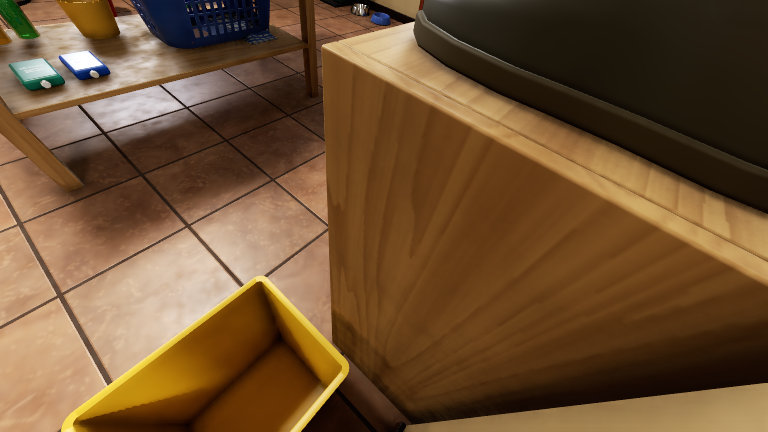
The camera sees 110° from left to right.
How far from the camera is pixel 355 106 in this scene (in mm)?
189

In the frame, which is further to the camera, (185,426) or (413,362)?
(185,426)

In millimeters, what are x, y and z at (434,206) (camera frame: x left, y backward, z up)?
(-36, -193, 7)

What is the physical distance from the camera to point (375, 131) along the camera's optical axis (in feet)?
0.624

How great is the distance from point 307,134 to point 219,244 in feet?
2.206

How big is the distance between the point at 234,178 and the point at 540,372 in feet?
3.799

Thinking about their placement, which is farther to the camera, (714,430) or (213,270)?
(213,270)

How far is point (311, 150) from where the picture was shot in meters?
1.250

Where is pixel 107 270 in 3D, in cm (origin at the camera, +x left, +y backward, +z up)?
(81.1, -79.4, -16.0)

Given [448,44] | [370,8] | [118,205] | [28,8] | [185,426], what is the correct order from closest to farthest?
[448,44]
[185,426]
[118,205]
[28,8]
[370,8]

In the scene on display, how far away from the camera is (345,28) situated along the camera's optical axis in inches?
89.82

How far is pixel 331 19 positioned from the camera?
237.0 centimetres

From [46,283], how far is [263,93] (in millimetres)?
1169

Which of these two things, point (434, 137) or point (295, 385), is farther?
point (295, 385)

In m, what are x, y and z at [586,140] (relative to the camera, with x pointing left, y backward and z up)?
(-0.111, -0.148, 0.041)

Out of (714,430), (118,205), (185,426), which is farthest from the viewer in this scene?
(118,205)

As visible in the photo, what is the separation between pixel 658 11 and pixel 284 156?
1.232m

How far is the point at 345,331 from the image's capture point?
583 mm

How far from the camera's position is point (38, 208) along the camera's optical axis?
88.4 centimetres

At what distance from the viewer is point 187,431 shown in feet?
1.944

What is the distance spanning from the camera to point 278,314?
23.49 inches

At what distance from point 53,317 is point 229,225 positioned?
1.513 ft

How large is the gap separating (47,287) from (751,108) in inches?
50.07
